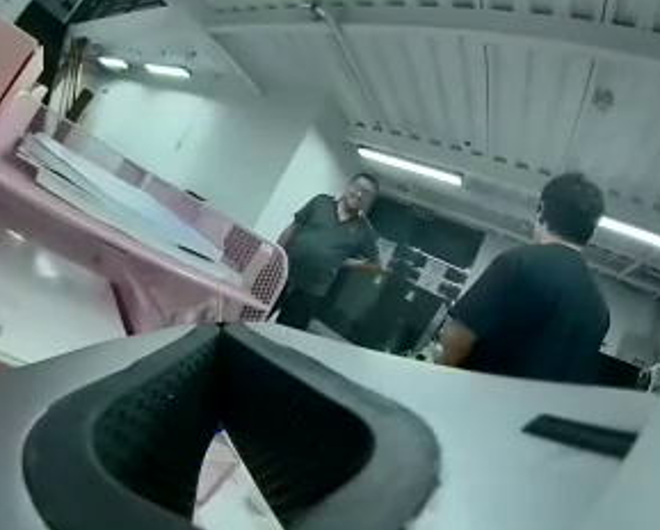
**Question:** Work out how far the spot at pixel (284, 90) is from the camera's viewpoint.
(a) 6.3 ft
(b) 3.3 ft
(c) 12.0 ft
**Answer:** (c)

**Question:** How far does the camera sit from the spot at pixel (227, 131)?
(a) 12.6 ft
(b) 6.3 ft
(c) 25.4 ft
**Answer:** (a)

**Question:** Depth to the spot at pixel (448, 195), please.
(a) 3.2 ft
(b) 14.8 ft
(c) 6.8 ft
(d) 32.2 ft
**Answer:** (b)

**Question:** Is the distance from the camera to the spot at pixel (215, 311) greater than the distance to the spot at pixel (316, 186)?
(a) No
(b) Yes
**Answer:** (a)

